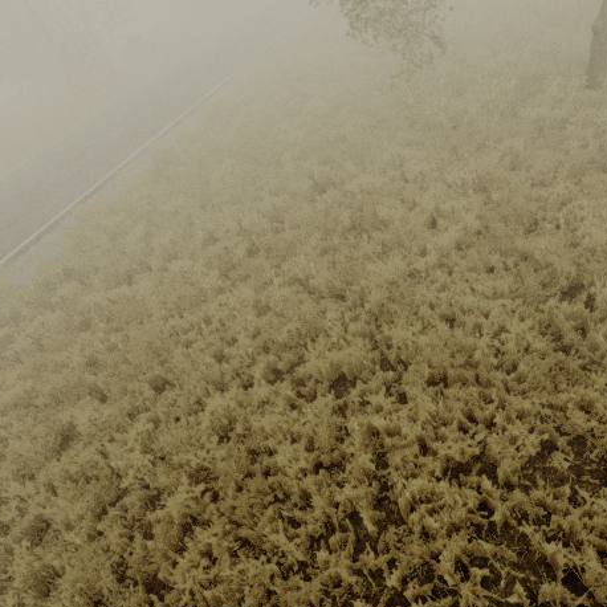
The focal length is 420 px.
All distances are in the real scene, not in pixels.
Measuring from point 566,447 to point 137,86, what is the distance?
28.3 metres

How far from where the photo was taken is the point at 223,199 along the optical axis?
10656 millimetres

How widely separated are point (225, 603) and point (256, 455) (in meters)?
1.64

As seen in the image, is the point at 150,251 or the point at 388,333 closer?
the point at 388,333

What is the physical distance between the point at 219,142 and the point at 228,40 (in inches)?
647

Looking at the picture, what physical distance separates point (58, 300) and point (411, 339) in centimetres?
778

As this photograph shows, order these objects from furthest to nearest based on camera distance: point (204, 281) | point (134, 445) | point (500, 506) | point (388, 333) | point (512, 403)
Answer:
1. point (204, 281)
2. point (134, 445)
3. point (388, 333)
4. point (512, 403)
5. point (500, 506)

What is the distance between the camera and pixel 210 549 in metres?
5.20

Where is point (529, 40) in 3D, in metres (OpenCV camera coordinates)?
(6.89, -8.03, 12.16)

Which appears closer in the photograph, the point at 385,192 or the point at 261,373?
the point at 261,373

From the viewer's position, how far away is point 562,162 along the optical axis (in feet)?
25.8

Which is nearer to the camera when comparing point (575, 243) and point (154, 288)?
point (575, 243)

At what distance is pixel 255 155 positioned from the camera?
1239 cm

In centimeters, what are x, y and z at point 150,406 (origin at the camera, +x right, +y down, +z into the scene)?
(-242, 161, 697)

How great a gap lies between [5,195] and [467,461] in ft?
59.7

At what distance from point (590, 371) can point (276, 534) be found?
431cm

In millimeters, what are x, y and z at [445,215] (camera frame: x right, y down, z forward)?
(2735, -1705, 7926)

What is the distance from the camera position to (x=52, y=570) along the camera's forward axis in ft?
18.4

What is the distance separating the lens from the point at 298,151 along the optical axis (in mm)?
11453

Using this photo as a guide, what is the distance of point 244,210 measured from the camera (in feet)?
33.3

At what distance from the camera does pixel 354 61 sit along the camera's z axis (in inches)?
610

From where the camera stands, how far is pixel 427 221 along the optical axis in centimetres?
797

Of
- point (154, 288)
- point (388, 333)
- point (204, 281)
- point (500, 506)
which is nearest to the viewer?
point (500, 506)
